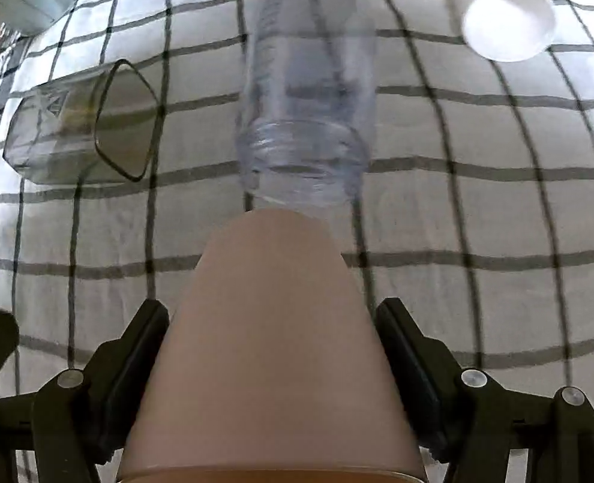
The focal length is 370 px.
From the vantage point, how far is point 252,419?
0.229 feet

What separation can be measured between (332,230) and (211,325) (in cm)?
11.2

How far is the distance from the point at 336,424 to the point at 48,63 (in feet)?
1.191

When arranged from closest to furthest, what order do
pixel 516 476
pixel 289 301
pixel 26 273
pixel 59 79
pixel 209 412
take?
pixel 209 412 < pixel 289 301 < pixel 516 476 < pixel 59 79 < pixel 26 273

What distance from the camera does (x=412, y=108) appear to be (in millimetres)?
205

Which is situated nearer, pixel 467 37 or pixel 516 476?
pixel 516 476

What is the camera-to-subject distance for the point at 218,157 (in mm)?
212

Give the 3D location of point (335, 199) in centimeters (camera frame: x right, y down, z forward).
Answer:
(2.0, -2.2, 19.4)

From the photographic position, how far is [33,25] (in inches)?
10.37

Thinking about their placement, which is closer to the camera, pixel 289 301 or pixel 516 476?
pixel 289 301

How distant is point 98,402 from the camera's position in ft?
0.227

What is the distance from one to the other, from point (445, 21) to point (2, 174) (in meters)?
0.370

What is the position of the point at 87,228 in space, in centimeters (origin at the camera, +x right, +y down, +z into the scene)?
(-13.5, -0.6, 21.3)

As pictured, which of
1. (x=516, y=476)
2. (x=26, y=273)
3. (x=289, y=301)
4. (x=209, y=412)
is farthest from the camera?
(x=26, y=273)

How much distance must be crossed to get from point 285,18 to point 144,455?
0.587ft

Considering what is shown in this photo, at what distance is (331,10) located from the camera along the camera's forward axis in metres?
0.154

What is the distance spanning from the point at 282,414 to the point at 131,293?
160 mm

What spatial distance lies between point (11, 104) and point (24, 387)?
0.811ft

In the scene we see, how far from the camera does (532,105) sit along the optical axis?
0.644ft

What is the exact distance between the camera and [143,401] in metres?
0.083

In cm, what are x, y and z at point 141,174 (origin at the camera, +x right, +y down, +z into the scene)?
(-9.6, -4.0, 21.1)

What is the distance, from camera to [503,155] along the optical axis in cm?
19.2

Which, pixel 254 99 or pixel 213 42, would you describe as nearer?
pixel 254 99
